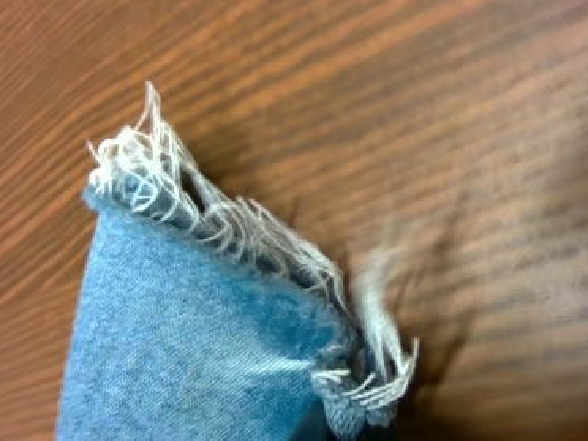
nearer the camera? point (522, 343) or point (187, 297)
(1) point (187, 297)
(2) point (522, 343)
(2) point (522, 343)
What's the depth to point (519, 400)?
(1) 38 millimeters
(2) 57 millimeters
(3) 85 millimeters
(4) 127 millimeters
(3) 85 millimeters
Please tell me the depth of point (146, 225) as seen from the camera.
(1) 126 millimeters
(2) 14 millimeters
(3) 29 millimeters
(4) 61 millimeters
(1) 126 millimeters
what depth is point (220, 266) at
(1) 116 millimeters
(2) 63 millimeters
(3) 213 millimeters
(1) 116 millimeters
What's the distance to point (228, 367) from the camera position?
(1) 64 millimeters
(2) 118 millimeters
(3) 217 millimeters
(2) 118 millimeters
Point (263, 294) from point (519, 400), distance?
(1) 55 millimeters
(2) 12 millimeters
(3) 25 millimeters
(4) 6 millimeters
(1) 55 millimeters
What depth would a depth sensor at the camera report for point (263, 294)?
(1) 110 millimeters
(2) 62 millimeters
(1) 110 millimeters
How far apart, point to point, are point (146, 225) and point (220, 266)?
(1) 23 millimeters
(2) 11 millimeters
(1) 23 millimeters
